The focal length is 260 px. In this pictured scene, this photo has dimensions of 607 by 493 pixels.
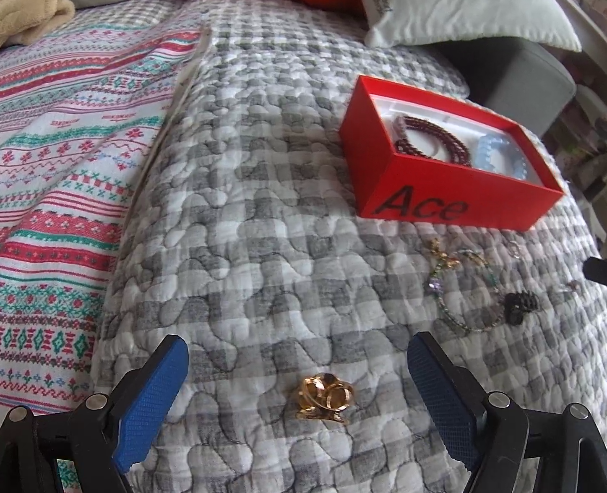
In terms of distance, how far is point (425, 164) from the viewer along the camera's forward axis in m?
0.163

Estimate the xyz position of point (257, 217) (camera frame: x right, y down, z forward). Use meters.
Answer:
(-0.028, -0.018, 0.185)

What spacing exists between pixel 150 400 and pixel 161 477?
69mm

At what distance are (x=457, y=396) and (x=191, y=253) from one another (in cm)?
15.0

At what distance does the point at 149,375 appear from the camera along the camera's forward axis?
0.081 meters

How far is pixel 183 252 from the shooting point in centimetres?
16.8

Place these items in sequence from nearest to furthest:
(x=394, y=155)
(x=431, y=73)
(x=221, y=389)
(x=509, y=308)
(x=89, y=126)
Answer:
(x=221, y=389) < (x=394, y=155) < (x=509, y=308) < (x=89, y=126) < (x=431, y=73)

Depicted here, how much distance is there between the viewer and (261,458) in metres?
0.113

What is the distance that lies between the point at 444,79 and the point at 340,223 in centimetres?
40.6

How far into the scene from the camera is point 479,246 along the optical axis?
21.4cm

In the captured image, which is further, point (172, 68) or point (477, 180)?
point (172, 68)

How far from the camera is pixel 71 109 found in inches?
10.35

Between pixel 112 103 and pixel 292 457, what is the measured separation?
1.249 ft

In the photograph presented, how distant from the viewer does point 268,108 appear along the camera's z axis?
9.76 inches

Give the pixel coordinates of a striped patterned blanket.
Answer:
[39,167]

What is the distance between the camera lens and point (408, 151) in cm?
18.9

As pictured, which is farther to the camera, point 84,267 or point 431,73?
point 431,73

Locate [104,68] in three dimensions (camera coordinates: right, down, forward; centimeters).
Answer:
(-28.4, -25.6, 31.8)
